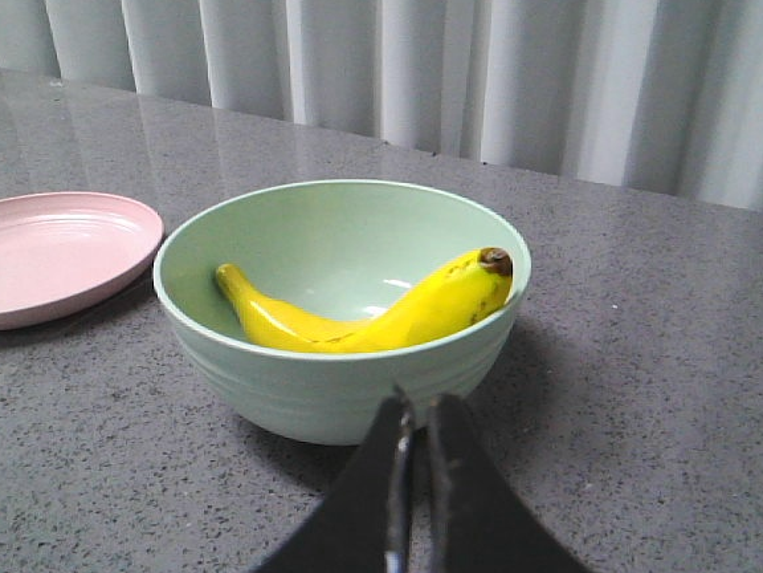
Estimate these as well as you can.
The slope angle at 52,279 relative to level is 3°.
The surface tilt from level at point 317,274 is 59°.
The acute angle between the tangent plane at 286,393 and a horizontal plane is 78°.
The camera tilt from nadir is 60°.
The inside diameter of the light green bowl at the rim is 189 mm.
